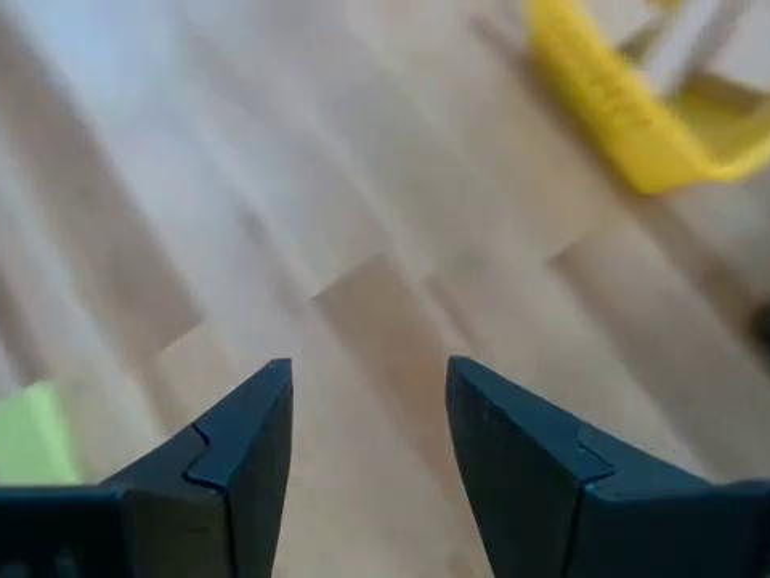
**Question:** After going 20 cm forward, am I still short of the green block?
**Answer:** no

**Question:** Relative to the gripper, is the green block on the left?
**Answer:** yes

